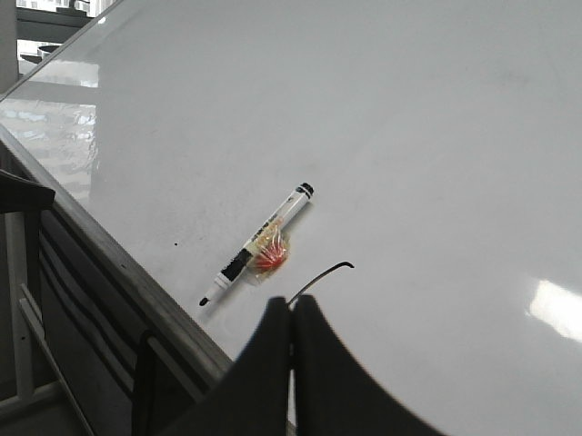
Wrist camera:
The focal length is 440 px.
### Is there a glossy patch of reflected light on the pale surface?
Yes, there is.

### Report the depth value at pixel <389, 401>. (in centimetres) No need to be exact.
7cm.

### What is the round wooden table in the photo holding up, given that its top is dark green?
The tabletop is pale, not dark green.

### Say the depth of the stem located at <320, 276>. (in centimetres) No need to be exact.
37cm.

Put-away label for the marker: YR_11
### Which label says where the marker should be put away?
YR_11

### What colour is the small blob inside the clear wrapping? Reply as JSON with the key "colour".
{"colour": "red"}

